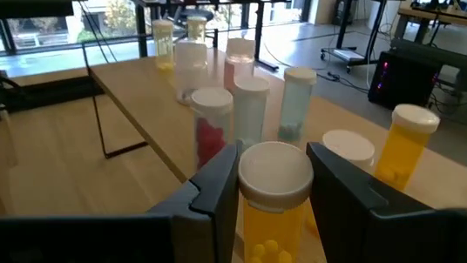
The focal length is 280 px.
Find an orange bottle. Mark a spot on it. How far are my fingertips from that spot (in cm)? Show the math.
Where the fingertips would meet: pixel (275, 154), depth ≈ 10.9 cm
Orange bottle: pixel (270, 212), depth ≈ 8.9 cm
Forward = object depth − fingertip depth = 8.9 − 10.9 = -2.0 cm
Right of the fingertips ≈ -0.3 cm
Down from the fingertips ≈ 1.5 cm
Distance = √(forward² + right² + down²) = √((-2.0)² + (-0.3)² + 1.5²) = 2.5 cm
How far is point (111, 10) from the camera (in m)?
3.364
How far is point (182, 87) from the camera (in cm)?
29.5
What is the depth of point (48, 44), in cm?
326.6
